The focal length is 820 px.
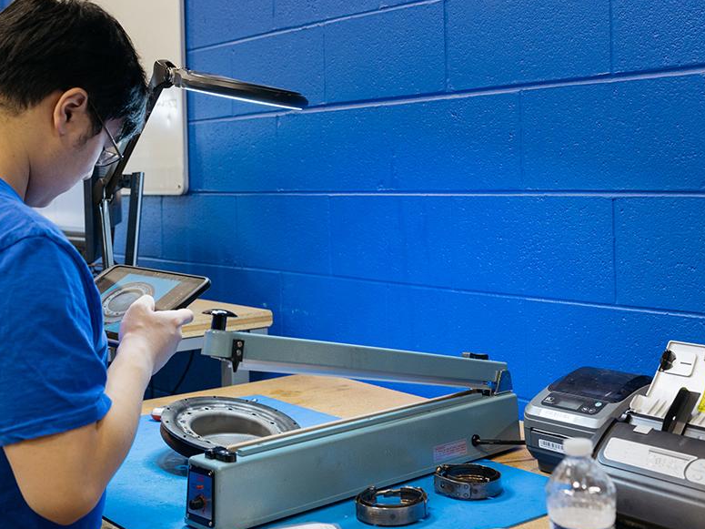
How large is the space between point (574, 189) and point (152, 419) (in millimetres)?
1013

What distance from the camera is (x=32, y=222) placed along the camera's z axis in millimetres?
886

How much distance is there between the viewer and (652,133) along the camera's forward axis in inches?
63.1

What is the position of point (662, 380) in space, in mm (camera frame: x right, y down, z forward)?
(473, 176, 1268)

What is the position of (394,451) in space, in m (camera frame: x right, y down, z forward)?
(0.07, 0.30, 1.32)

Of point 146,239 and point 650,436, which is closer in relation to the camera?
point 650,436

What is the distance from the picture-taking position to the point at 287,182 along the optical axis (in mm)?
2388

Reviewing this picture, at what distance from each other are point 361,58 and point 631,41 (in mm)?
741

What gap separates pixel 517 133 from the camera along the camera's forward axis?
1816 millimetres

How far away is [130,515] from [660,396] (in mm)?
815

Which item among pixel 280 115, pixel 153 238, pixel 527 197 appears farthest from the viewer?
pixel 153 238

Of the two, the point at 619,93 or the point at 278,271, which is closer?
the point at 619,93

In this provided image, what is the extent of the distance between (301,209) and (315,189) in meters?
0.08

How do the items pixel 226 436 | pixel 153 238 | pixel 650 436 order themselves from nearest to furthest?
1. pixel 650 436
2. pixel 226 436
3. pixel 153 238

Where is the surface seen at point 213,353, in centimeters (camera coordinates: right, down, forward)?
(-19, 12, 111)

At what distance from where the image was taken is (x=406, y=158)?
2053 mm

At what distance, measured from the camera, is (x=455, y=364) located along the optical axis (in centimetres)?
141

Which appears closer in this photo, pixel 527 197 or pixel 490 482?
pixel 490 482

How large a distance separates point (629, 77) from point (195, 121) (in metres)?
1.53

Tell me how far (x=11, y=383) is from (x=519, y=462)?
3.04ft

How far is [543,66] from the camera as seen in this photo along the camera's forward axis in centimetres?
176

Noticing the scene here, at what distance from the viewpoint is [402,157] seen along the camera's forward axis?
81.2 inches

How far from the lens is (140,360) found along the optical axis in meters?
1.07
